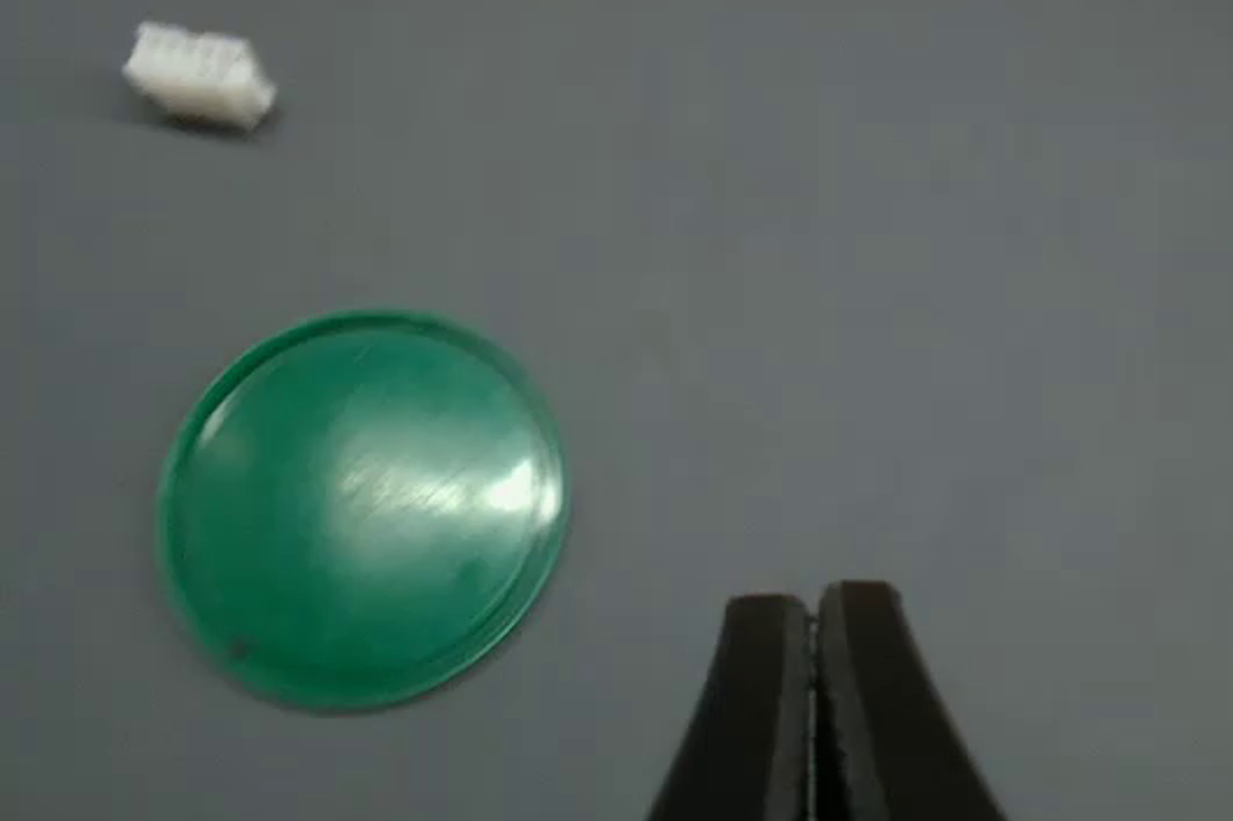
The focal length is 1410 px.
In reality, the green lid at pixel (361, 510) is 0.089 meters wide.
The depth of the white terminal at pixel (198, 80) is 0.333 meters.
Judging by eye, the green lid at pixel (361, 510) is 0.322 meters from the camera.
